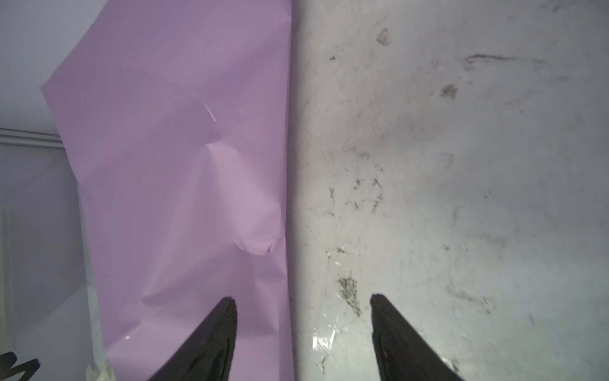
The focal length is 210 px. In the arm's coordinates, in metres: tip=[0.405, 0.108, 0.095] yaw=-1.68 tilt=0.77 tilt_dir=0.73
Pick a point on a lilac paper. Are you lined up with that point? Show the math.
Lilac paper: pixel (166, 94)
Where the gripper would land if it went straight down: (359, 259)
Error right in the image ≈ -0.153 m
Error up in the image ≈ 0.129 m
Image right, in the arm's axes = (cos(yaw), sin(yaw)) = (cos(-1.68), sin(-1.68)) = (-0.109, -0.994)
Image up, in the arm's axes = (-sin(yaw), cos(yaw)) = (0.994, -0.109)
Move = error right × image right + error up × image up = -0.153 × (-0.109, -0.994) + 0.129 × (0.994, -0.109) = (0.145, 0.138) m
Target = tip + move = (0.405, 0.108) + (0.145, 0.138) = (0.550, 0.246) m
Distance to move = √(0.145² + 0.138²) = 0.200 m
Lined up (within 0.02 m)? 0.200 ≥ 0.02, so no
